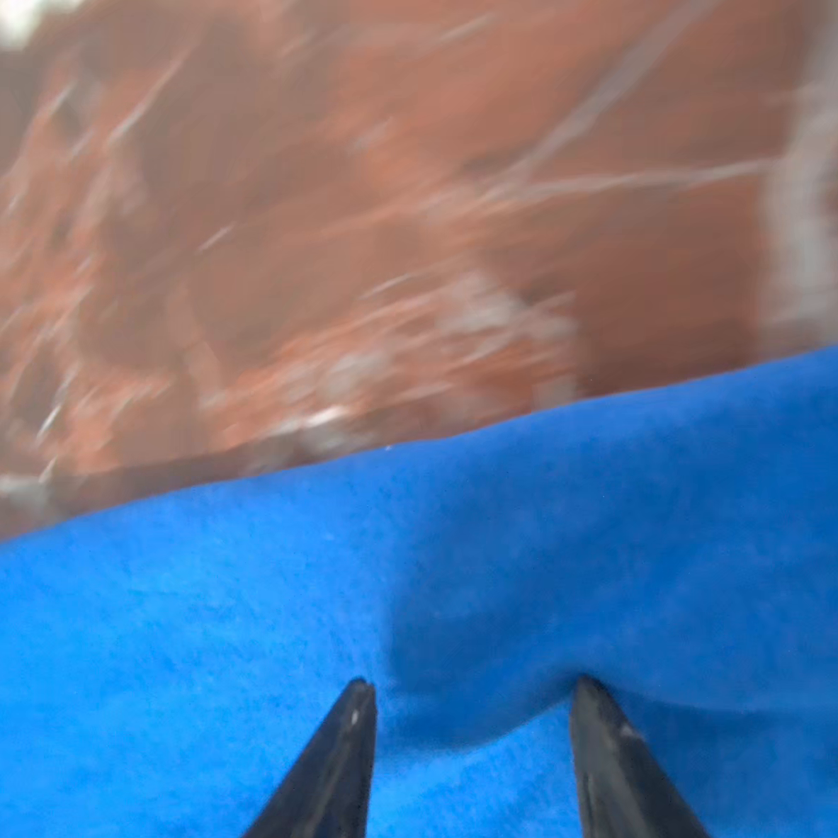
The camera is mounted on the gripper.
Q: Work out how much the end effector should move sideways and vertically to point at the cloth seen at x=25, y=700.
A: 4.6 in to the left, 1.2 in down
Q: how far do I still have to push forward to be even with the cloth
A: 0.9 in
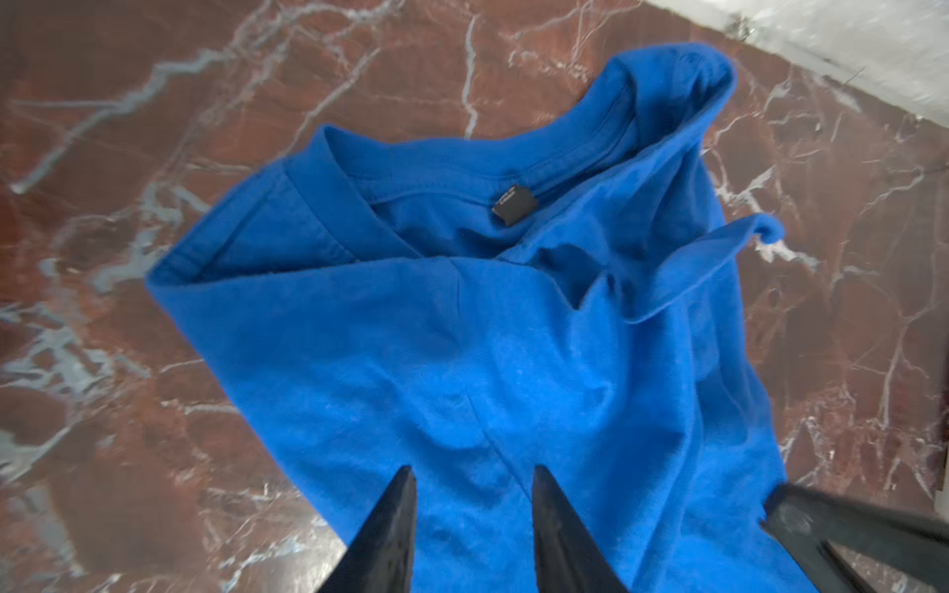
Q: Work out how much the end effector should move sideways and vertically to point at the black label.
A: 0.8 in to the right, 2.3 in up
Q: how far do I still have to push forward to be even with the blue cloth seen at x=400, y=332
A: 1.7 in
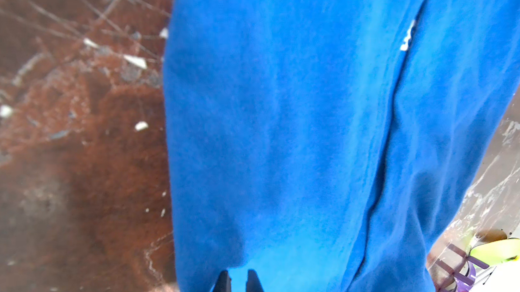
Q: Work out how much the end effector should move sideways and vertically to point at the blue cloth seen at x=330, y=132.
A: 1.6 in to the right, 2.2 in up
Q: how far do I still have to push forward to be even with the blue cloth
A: 1.0 in
